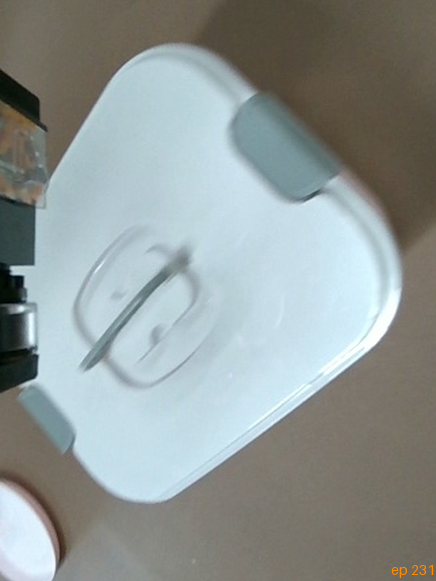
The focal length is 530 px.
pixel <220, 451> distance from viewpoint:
377 mm.
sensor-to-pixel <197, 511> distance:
620 mm.
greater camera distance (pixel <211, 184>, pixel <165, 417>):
Pixel <165, 417>.
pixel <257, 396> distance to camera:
351 mm.
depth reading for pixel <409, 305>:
442 mm.
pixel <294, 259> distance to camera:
310 mm.
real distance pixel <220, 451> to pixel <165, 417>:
47 mm.
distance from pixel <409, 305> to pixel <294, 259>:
177 mm.
